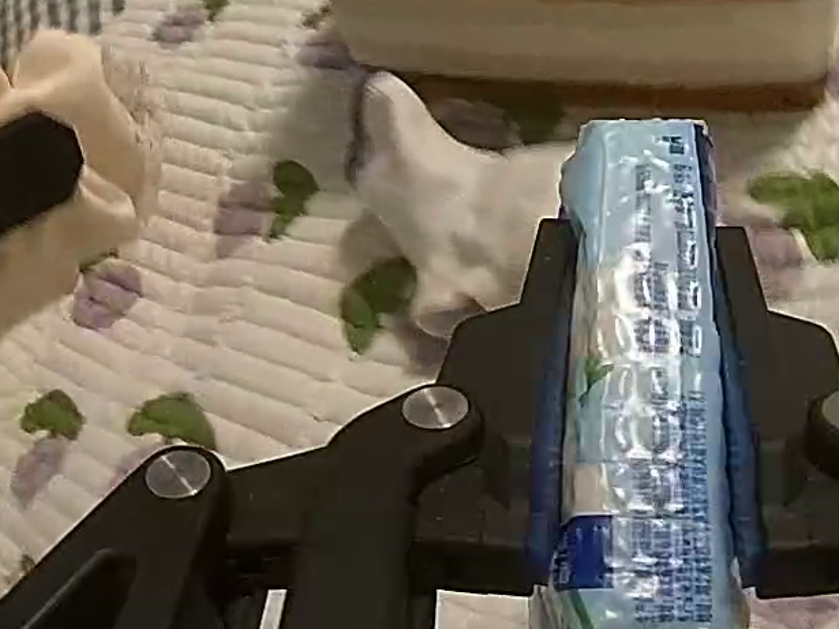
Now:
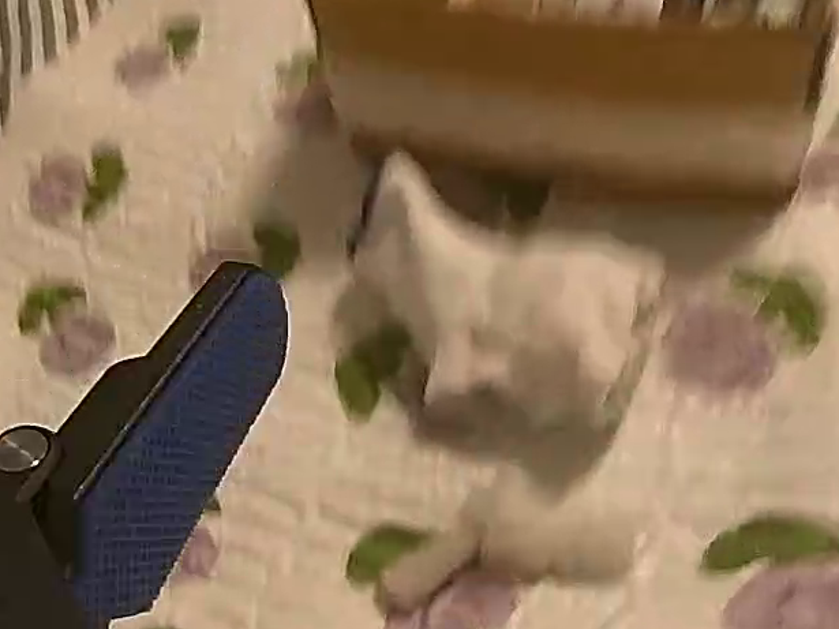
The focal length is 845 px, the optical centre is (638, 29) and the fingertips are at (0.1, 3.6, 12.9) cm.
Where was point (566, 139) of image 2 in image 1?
[572, 47]
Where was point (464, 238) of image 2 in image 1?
[451, 144]
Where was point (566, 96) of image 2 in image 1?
out of view
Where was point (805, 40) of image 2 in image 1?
out of view
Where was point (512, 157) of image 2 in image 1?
[520, 74]
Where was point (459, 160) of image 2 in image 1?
[468, 84]
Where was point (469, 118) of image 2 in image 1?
[473, 34]
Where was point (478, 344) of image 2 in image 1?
[464, 255]
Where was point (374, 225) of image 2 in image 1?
[367, 143]
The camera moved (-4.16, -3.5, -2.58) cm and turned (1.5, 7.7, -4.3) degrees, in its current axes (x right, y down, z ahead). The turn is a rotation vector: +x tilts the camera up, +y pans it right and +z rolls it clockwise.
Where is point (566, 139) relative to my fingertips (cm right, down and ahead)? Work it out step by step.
In image 1: (572, 47)
Lens distortion: small
Without the rotation = (572, 47) rotated by (-1.5, -7.7, 4.3) degrees = (454, 60)
Disparity in x = 454 - 566 = -112 px
Pixels from centre = 454 - 638 = -184 px
Depth = (focal length · move right - pixels from centre · move ahead) / disparity = (845 · (-4.16) - (-184) · (-2.58)) / (-112) = (-3515.2 - 474.72) / (-112) = -3989.92 / (-112) = 35.6 cm
Right of the camera = (x - centre x) · depth / focal length = (566 - 638) · 35.6 / 845 = -3.0 cm
Down from the camera = (y - centre y) · depth / focal length = (139 - 29) · 35.6 / 845 = 4.6 cm
From the fingertips = (right, down, depth) - fingertips = (-3.0, 4.6, 35.6) - (0.1, 3.6, 12.9) = (-3.1, 1.0, 22.7) cm
If I closed now, would that point be between the fingertips? no
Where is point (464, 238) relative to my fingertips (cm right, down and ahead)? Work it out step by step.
In image 1: (451, 144)
Lens distortion: small
Without the rotation = (451, 144) rotated by (-1.5, -7.7, 4.3) degrees = (317, 152)
Disparity in x = 317 - 464 = -147 px
Pixels from centre = 317 - 638 = -321 px
Depth = (focal length · move right - pixels from centre · move ahead) / disparity = (845 · (-4.16) - (-321) · (-2.58)) / (-147) = (-3515.2 - 828.18) / (-147) = -4343.38 / (-147) = 29.5 cm
Right of the camera ≈ -6.3 cm
Down from the camera ≈ 7.6 cm
From the fingertips = (right, down, depth) - fingertips = (-6.3, 7.6, 29.5) - (0.1, 3.6, 12.9) = (-6.4, 4.0, 16.6) cm
If I closed now, would that point be between the fingertips? no
